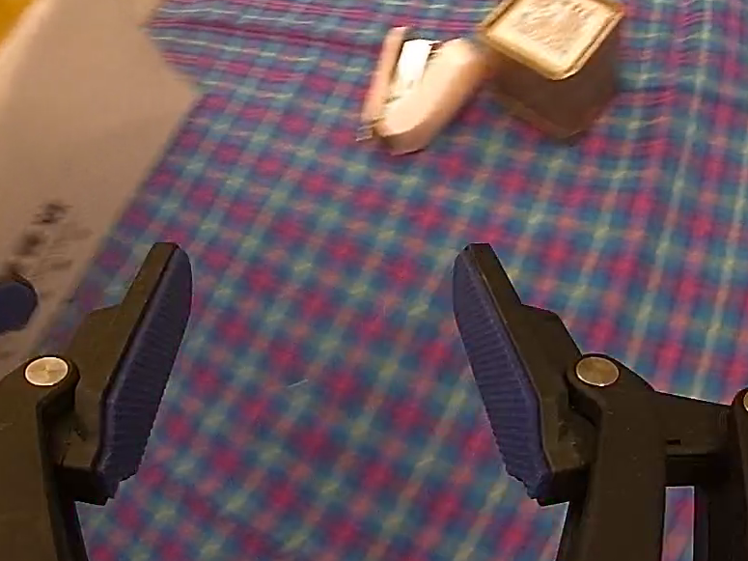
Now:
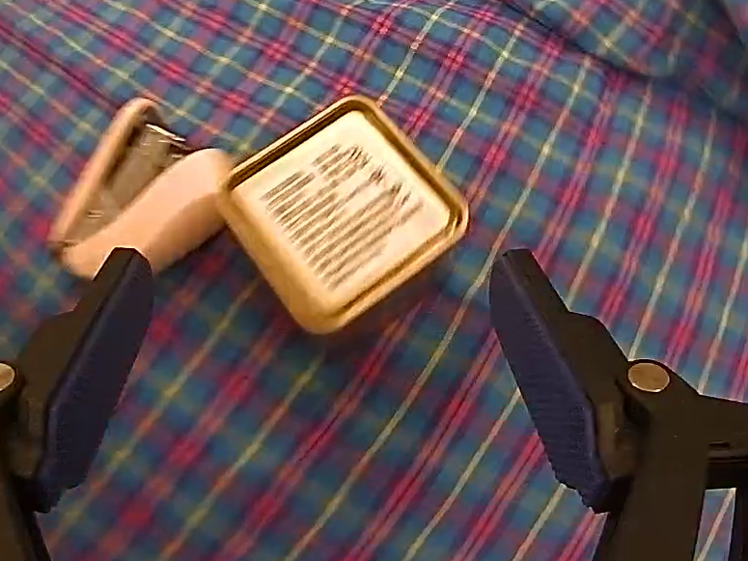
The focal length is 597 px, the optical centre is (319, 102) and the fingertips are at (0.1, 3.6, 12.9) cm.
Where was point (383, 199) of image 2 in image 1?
[572, 11]
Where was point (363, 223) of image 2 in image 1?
[566, 23]
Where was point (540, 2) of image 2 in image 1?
out of view
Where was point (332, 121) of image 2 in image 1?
out of view
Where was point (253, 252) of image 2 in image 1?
[513, 55]
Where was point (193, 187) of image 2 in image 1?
[455, 60]
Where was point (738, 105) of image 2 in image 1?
out of view
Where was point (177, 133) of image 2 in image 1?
[432, 40]
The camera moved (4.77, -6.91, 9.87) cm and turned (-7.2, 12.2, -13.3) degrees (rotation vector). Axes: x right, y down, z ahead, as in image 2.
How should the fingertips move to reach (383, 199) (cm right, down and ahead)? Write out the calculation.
In image 1: (572, 11)
Lens distortion: large, but it has little effect on this depth
Without the rotation = (572, 11) rotated by (7.2, -12.2, 13.3) degrees = (459, -14)
Disparity in y = -14 − 199 = -213 px
Pixels from centre = -14 − 102 = -116 px
Depth = (focal length × move down − pixels from centre × move ahead) ÷ disparity = (597 × (-6.91) − (-116) × 9.87) ÷ (-213) = (-4125.27 − (-1144.92)) ÷ (-213) = -2980.35 ÷ (-213) = 14.0 cm
Right of the camera = (x − centre x) × depth ÷ focal length = (383 − 319) × 14.0 ÷ 597 = 1.5 cm
Down from the camera = (y − centre y) × depth ÷ focal length = (199 − 102) × 14.0 ÷ 597 = 2.3 cm
From the fingertips = (right, down, depth) − fingertips = (1.5, 2.3, 14.0) − (0.1, 3.6, 12.9) = (1.4, -1.3, 1.1) cm
Between the fingers? maybe
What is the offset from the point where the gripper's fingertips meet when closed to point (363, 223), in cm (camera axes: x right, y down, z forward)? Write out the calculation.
In image 1: (566, 23)
Lens distortion: large, but it has little effect on this depth
Without the rotation = (566, 23) rotated by (7.2, -12.2, 13.3) degrees = (450, -4)
Disparity in y = -4 − 223 = -227 px
Pixels from centre = -4 − 102 = -106 px
Depth = (focal length × move down − pixels from centre × move ahead) ÷ disparity = (597 × (-6.91) − (-106) × 9.87) ÷ (-227) = (-4125.27 − (-1046.22)) ÷ (-227) = -3079.05 ÷ (-227) = 13.6 cm
Right of the camera = (x − centre x) × depth ÷ focal length = (363 − 319) × 13.6 ÷ 597 = 1.0 cm
Down from the camera = (y − centre y) × depth ÷ focal length = (223 − 102) × 13.6 ÷ 597 = 2.8 cm
From the fingertips = (right, down, depth) − fingertips = (1.0, 2.8, 13.6) − (0.1, 3.6, 12.9) = (0.9, -0.8, 0.7) cm
Between the fingers? maybe
